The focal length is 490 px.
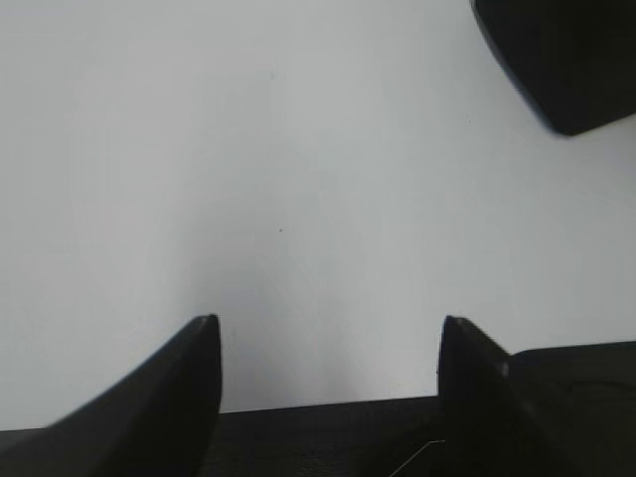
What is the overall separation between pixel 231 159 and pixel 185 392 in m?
0.277

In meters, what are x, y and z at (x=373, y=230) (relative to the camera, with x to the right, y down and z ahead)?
(0.038, 0.005, 0.334)

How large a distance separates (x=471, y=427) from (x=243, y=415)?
0.231 meters

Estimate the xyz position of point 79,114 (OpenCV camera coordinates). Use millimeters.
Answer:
(-183, -82, 377)

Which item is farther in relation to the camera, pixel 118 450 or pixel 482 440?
pixel 482 440

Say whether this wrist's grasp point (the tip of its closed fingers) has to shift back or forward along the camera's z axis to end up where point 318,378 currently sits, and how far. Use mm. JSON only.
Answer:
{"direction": "forward", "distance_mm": 181}

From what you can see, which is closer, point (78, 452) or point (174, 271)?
point (78, 452)

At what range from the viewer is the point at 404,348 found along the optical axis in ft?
1.004

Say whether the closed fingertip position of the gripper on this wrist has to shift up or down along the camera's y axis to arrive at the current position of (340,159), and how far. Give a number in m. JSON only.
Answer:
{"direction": "up", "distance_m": 0.077}

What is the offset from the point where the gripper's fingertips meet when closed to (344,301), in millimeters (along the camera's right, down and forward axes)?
(15, 20, 197)

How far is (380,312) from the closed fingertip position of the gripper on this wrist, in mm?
199

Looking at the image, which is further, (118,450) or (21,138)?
(21,138)

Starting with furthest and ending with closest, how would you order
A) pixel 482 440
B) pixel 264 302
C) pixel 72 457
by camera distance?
pixel 264 302
pixel 482 440
pixel 72 457

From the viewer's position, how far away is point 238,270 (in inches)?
12.93

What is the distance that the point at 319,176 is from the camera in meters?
0.350

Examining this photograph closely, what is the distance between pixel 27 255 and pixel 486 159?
1.071ft

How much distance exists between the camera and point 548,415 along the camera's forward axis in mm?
76

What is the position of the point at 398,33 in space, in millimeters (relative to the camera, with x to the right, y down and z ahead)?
(64, -150, 389)

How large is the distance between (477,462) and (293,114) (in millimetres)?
306

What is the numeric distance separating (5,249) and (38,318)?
58 mm

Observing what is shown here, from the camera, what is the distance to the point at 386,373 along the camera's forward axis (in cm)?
30.1

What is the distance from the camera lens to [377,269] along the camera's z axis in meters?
0.324

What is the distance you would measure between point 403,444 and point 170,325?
163 mm

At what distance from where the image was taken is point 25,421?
306mm

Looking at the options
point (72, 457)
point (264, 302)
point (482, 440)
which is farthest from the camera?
point (264, 302)

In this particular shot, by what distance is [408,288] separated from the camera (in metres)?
0.319

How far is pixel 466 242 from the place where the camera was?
1.076 ft
